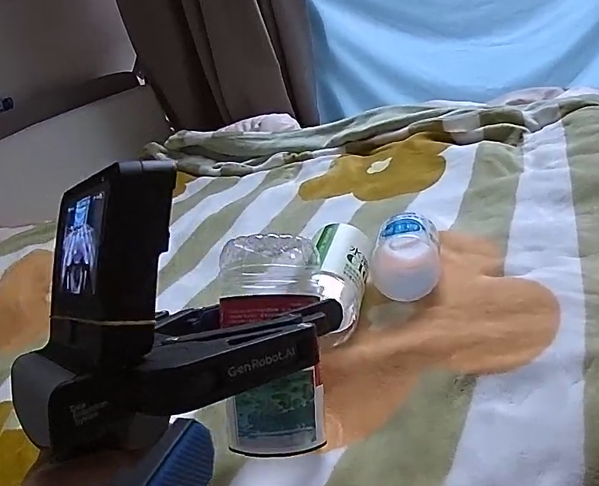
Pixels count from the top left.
The estimated depth of the spot at (519, 384) from the camera is 246 mm.
In this image, the depth of the spot at (69, 116) is roughly 1155 mm.
The direct distance between the spot at (31, 421) and the spot at (519, 384) works out to 254 mm.
The range from the camera to the spot at (97, 199) is 178 mm.
Along the optical axis, the spot at (563, 467) lies beyond the spot at (31, 421) by 27 mm.
The estimated distance from the spot at (137, 484) to the spot at (452, 397) is 219 mm.
